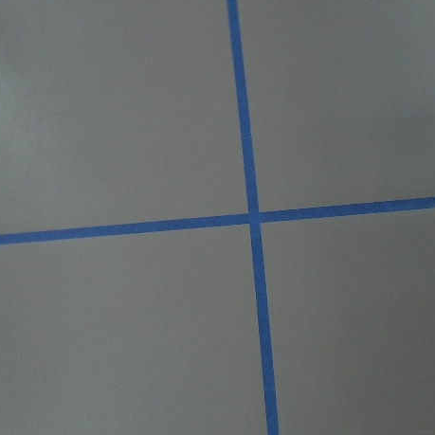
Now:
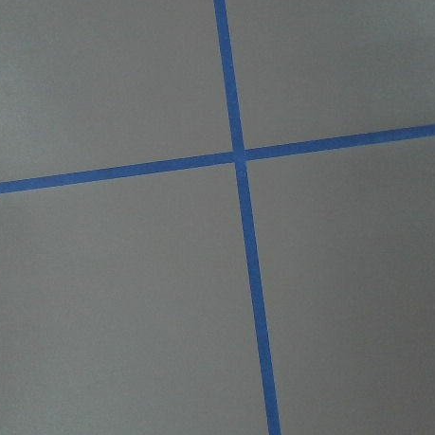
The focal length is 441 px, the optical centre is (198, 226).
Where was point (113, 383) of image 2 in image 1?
[124, 430]
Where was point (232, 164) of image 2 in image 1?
[247, 225]
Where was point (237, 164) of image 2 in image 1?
[252, 225]
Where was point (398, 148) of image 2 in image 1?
[406, 217]
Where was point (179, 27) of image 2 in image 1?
[202, 95]
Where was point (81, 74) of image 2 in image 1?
[109, 135]
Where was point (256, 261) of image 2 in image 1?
[266, 319]
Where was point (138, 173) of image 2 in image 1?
[158, 230]
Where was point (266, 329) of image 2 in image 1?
[274, 386]
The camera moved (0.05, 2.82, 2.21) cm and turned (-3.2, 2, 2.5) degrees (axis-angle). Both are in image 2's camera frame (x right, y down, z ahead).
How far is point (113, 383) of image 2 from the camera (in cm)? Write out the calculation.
Match in image 1: (124, 430)
Lens distortion: small
With the camera's turn undone = (124, 430) rotated by (3.2, -2, -2.5) degrees = (118, 405)
Shift in y = 405 - 383 = 22 px
Pixels from centre = 405 - 226 = 179 px
Depth = (focal length * move down - pixels from centre * move ahead) / shift = (441 * 2.82 - 179 * 2.21) / 22 = (1243.62 - 395.59) / 22 = 848.03 / 22 = 38.5 cm
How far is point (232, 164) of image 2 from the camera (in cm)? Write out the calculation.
Match in image 1: (247, 225)
Lens distortion: small
With the camera's turn undone = (247, 225) rotated by (3.2, -2, -2.5) degrees = (231, 199)
Shift in y = 199 - 164 = 35 px
Pixels from centre = 199 - 226 = -27 px
Depth = (focal length * move down - pixels from centre * move ahead) / shift = (441 * 2.82 - (-27) * 2.21) / 35 = (1243.62 - (-59.67)) / 35 = 1303.29 / 35 = 37.2 cm
